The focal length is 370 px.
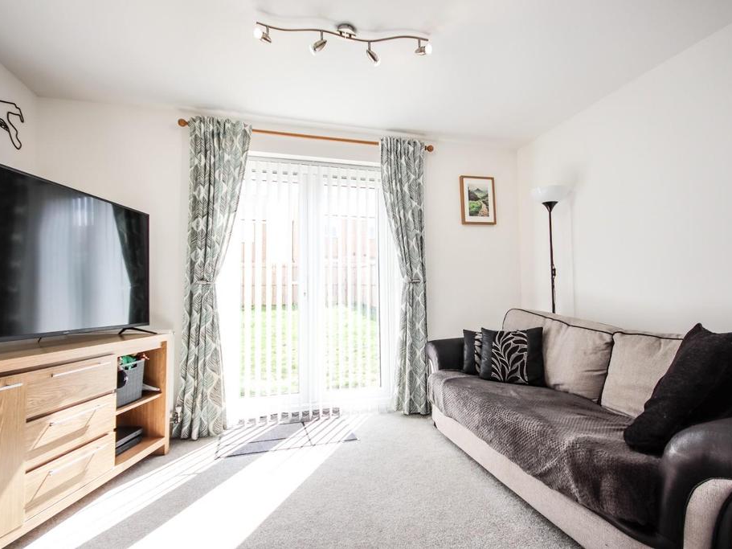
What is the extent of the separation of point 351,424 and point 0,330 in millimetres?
2234

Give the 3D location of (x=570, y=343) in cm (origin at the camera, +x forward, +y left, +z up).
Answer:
(236, -133, -45)

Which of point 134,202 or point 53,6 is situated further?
point 134,202

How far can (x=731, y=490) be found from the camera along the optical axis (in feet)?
3.30

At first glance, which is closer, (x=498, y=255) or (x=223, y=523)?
(x=223, y=523)

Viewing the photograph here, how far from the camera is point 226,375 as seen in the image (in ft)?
10.0

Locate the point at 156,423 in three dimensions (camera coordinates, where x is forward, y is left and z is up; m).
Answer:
(2.55, 1.39, -0.99)

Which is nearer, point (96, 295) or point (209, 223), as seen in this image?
point (96, 295)

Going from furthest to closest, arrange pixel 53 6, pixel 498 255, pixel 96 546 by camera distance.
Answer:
pixel 498 255 > pixel 53 6 > pixel 96 546

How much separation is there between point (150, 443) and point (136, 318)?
811 millimetres

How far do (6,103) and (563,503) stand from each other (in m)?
3.82

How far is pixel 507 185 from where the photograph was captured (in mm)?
3759

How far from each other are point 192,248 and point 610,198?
3.17m

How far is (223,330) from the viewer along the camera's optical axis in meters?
3.05

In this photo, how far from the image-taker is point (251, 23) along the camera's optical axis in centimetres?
205

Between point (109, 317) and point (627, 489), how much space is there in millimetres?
2728

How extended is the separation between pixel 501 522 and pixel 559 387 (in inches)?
38.6

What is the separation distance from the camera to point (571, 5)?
6.04 ft

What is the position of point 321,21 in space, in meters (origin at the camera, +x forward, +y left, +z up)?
(2.01, 0.23, 1.36)

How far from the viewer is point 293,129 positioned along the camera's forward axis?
3.26 metres

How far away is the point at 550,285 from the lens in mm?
3319

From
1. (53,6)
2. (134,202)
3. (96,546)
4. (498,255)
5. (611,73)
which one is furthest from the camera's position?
(498,255)

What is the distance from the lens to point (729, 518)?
1005 millimetres
